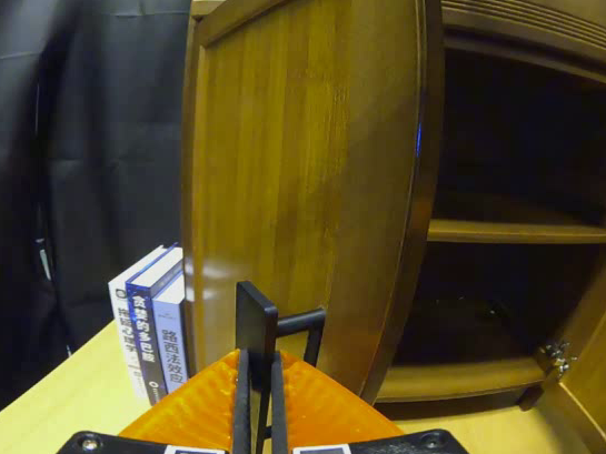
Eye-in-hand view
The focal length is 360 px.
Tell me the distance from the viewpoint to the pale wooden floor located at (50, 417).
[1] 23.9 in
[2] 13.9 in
[2]
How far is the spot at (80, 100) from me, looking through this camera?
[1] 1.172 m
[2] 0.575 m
[2]
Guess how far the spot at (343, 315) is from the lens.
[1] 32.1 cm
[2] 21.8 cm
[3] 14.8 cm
[3]
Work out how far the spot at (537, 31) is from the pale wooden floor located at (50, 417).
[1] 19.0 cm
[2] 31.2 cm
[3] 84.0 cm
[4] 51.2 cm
[3]
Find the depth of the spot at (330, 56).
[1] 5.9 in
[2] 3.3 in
[1]
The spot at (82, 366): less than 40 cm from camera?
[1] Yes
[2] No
[2]
